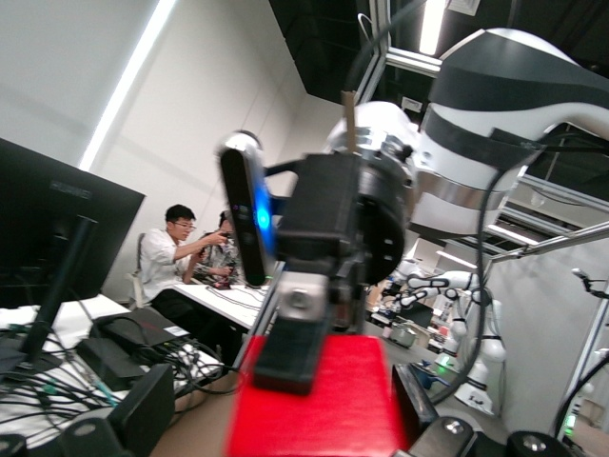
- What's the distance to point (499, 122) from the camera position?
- About 0.284 m.
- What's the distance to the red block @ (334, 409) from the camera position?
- About 0.123 m.
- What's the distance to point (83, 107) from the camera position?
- About 2.363 m.
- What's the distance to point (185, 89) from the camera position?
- About 3.069 m.
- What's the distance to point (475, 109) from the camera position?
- About 0.289 m.
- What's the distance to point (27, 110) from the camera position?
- About 2.073 m.
